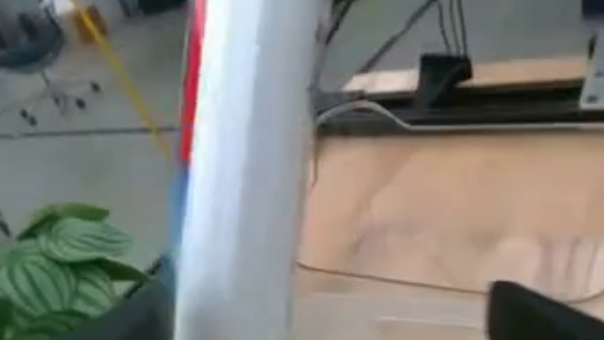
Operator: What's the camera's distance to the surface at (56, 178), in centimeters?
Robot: Estimated at 331.6 cm.
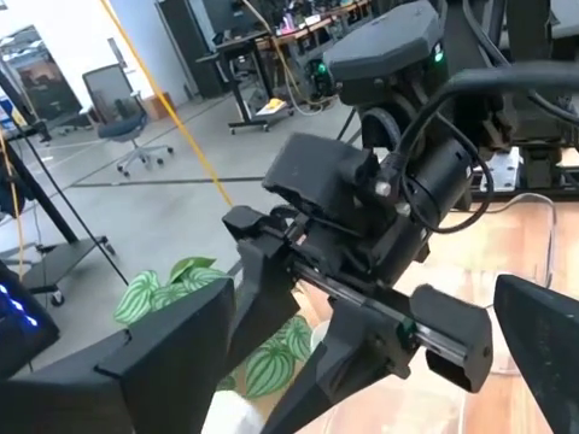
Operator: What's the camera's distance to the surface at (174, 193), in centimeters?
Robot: Estimated at 368.3 cm.
